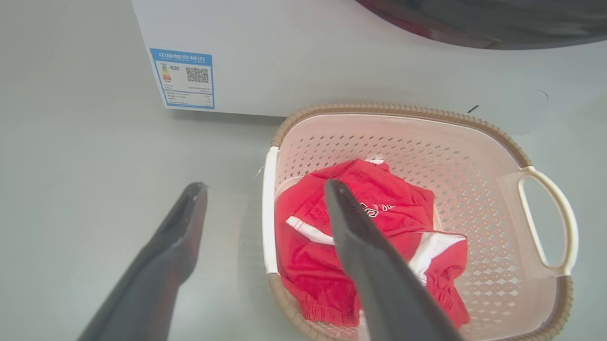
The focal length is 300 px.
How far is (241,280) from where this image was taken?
0.376 meters

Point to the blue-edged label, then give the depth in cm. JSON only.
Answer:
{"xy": [184, 78], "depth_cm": 36.0}

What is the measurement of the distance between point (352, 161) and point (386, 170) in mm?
50

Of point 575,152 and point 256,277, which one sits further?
point 575,152

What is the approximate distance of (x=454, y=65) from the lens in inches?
14.26

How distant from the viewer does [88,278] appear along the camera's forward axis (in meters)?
0.334

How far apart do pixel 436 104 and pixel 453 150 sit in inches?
3.08

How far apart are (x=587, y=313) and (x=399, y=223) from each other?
383mm

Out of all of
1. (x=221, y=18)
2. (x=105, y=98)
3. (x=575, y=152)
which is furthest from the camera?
(x=575, y=152)

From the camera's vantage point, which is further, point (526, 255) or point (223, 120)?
point (223, 120)

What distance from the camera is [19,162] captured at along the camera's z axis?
0.366 meters

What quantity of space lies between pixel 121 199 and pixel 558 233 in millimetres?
693

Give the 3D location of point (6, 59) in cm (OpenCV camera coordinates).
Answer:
(-48.7, -18.5, 42.2)

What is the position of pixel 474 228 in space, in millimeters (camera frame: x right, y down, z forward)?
(221, 75, 406)

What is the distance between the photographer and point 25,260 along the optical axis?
1.061ft

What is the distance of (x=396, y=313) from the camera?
0.205ft

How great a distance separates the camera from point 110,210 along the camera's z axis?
1.218 ft

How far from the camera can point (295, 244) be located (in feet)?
1.208
